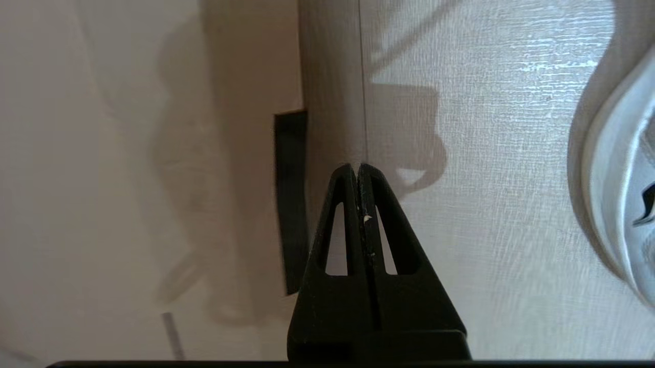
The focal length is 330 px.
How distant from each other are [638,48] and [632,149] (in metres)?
0.051

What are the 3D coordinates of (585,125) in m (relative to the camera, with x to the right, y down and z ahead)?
(0.146, -0.034, 0.186)

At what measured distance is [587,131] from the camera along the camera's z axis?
0.186 meters

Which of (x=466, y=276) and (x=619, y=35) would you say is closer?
(x=619, y=35)

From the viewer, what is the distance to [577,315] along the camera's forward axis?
0.246 meters

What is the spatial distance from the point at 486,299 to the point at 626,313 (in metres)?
0.093

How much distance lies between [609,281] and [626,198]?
9.3 centimetres

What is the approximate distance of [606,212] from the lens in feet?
0.584

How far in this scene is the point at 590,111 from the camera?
7.18 inches

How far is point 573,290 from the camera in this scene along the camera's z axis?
0.237 m

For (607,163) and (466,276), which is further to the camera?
(466,276)

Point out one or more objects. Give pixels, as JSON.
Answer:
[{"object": "tape strip", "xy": [291, 199]}]

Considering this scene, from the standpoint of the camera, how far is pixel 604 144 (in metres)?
0.168

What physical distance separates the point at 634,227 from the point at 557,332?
5.06 inches

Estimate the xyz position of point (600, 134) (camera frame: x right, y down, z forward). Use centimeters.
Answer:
(14.0, -2.6, 16.9)

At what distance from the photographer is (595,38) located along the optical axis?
16.7cm

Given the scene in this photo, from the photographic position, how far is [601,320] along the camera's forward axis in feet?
0.794

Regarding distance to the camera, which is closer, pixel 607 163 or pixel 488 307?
pixel 607 163
